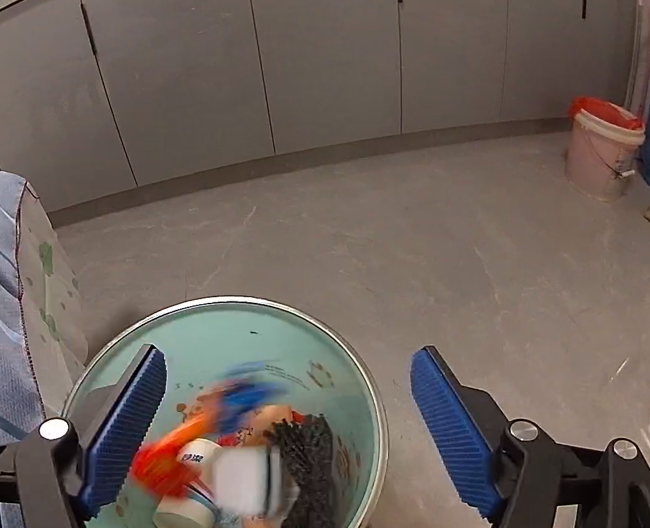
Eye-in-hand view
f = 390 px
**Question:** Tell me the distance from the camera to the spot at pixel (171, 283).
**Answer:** roughly 87.9 cm

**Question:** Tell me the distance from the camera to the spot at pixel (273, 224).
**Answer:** roughly 101.5 cm

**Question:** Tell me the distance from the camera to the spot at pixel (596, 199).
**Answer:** roughly 102.5 cm

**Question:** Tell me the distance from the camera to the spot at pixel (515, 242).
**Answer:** roughly 91.0 cm

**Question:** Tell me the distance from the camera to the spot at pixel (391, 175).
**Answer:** roughly 114.7 cm

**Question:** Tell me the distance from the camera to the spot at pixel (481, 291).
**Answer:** roughly 80.3 cm

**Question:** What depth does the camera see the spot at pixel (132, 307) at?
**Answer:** roughly 82.7 cm

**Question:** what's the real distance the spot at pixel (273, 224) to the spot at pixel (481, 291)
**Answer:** roughly 54.2 cm

